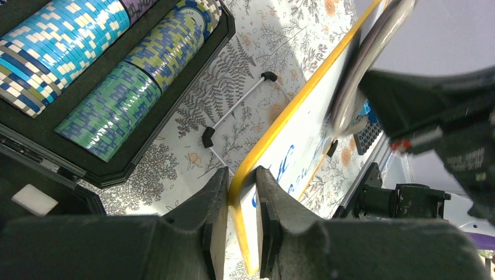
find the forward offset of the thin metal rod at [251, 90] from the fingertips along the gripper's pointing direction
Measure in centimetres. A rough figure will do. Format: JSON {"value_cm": 20}
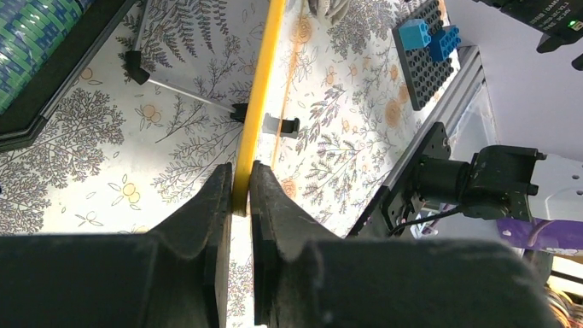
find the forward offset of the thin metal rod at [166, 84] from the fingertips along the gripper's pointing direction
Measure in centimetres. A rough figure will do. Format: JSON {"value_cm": 13}
